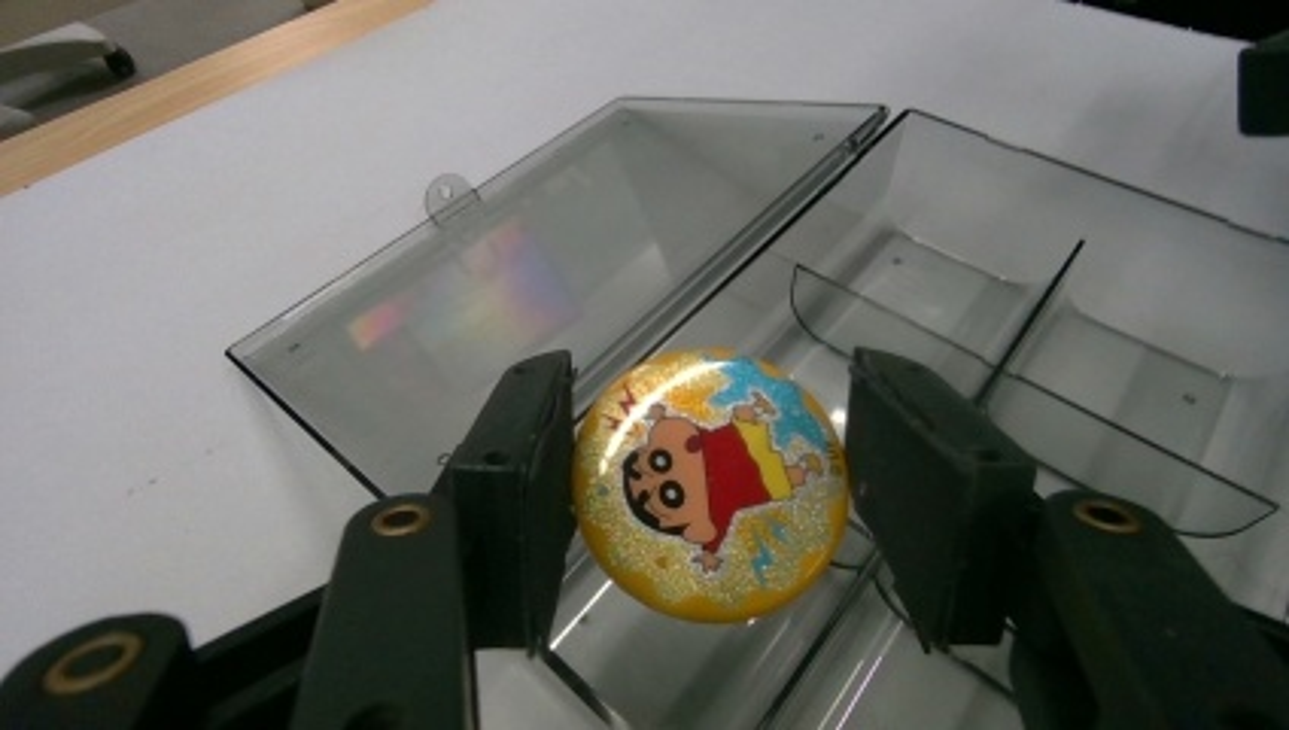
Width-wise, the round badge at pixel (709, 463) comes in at 37 mm.
